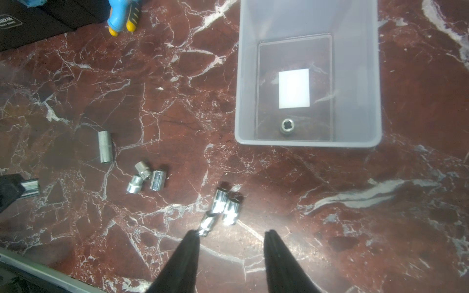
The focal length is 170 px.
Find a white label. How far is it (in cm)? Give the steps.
Pixel: (293, 79)
Opposite edges: (293, 70), (294, 107)
Span in the image = sqrt((294 - 293)^2 + (107 - 70)^2) = 37 px
Real span: about 4.4 cm
Depth = focal length * real span / span in the image = 170 * 4.4 / 37 = 20.2 cm
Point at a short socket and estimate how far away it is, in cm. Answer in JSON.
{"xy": [144, 171], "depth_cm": 23.9}
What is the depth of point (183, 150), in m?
0.241
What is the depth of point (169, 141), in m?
0.248
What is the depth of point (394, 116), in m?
0.178
